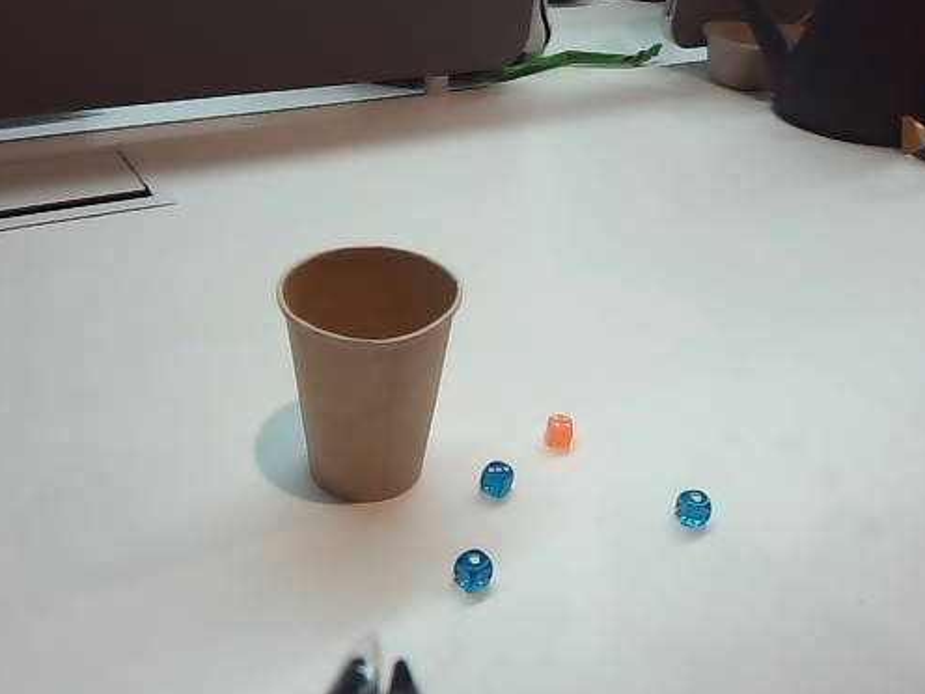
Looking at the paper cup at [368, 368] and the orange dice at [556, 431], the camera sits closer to the paper cup.
